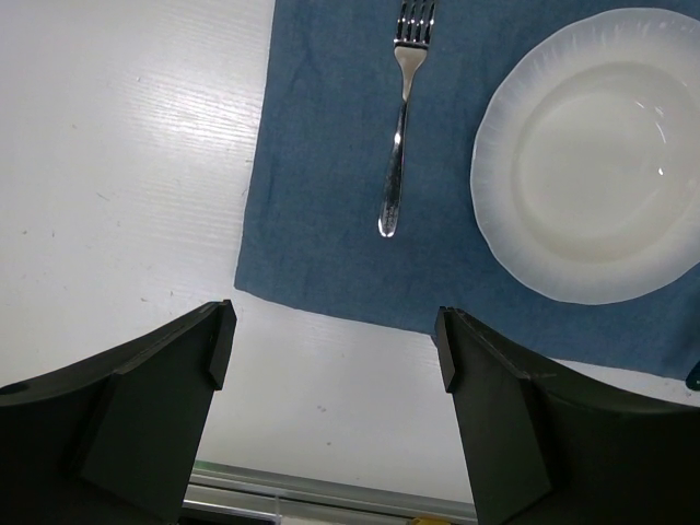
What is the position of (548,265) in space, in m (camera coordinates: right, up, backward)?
(0.156, 0.001, -0.336)

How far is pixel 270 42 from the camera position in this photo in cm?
31.7

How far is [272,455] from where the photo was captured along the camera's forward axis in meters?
0.42

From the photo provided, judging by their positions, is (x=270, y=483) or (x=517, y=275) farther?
(x=270, y=483)

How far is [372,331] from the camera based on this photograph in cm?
38.6

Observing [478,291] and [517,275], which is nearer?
[517,275]

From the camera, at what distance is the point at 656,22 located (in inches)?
11.25

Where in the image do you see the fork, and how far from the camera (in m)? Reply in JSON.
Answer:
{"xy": [399, 143], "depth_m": 0.335}

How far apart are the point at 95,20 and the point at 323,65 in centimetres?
17.0

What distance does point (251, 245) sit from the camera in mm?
358

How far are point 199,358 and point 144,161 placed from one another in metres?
0.27

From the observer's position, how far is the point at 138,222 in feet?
1.17

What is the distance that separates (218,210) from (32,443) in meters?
0.31

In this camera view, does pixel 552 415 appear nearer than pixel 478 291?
Yes

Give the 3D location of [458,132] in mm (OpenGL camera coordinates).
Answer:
(84, 104, -332)

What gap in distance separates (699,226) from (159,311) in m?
0.45

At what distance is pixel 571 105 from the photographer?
0.33m

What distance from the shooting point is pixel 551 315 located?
374 millimetres
